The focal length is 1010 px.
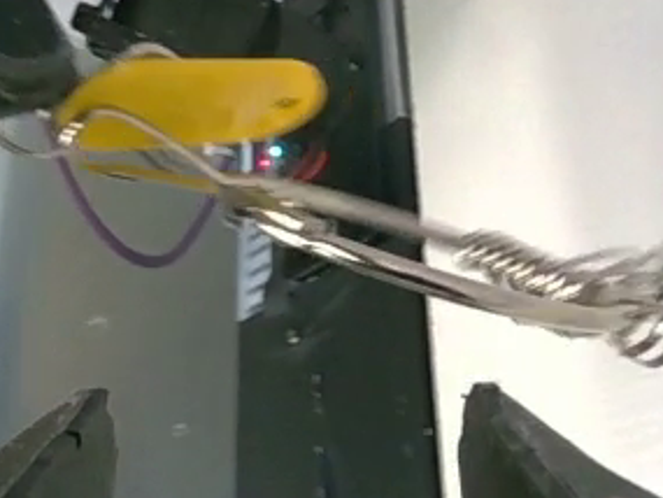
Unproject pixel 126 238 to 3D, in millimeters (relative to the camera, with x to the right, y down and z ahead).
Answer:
(-141, -7, 686)

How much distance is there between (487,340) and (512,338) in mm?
13

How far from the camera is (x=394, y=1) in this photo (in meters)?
0.544

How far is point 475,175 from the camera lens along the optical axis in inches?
17.92

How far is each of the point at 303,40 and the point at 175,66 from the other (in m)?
0.379

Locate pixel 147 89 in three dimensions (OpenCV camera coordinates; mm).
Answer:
(-29, -25, 158)

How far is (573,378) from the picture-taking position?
0.379 m

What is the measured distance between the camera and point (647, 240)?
1.235 feet

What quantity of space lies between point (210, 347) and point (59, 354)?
0.191 meters

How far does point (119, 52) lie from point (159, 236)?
0.661 feet

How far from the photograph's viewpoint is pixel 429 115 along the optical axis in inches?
19.39

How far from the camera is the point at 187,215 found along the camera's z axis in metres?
0.635

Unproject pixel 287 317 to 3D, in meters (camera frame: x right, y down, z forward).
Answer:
(-0.024, 0.036, 0.523)

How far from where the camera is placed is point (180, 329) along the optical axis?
599 millimetres

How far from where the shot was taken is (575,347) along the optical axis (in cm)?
38.2

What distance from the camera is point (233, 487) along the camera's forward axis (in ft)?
1.676
